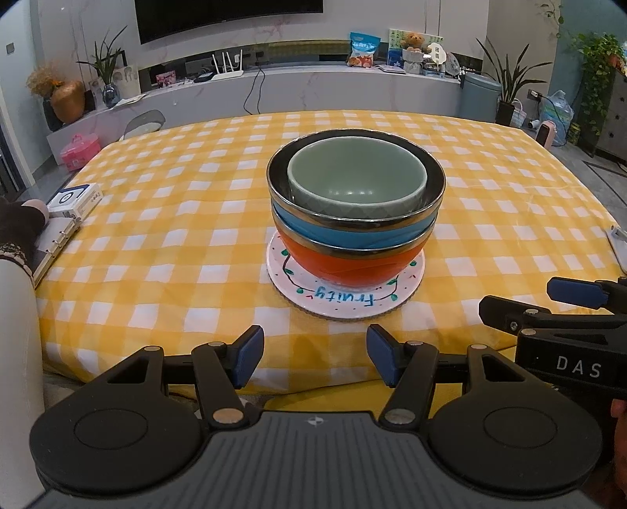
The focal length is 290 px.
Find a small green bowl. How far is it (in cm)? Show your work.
Pixel: (356, 177)
Endpoints: (287, 175), (427, 179)
Size in the image = √((427 − 287)² + (179 − 175)²) = 140 px
True size ≈ 8.8 cm
Depth = focal length × true size ÷ size in the image = 290 × 8.8 ÷ 140 = 18.2 cm
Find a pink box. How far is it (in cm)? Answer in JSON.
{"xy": [83, 149], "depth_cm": 144.4}
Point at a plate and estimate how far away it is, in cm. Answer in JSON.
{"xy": [316, 296], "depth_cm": 23.2}
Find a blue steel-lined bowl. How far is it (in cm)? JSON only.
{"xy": [343, 232], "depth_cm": 16.2}
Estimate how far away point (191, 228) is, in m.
0.352
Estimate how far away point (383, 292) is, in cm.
22.6
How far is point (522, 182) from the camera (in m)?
0.392
